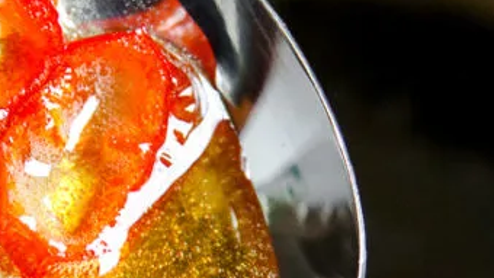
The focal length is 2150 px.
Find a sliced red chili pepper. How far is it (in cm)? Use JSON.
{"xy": [71, 152], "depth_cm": 16.1}
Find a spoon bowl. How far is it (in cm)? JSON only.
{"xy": [250, 83], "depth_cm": 17.1}
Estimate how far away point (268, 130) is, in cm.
17.0
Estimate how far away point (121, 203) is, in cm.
16.2
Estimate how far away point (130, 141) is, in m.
0.162
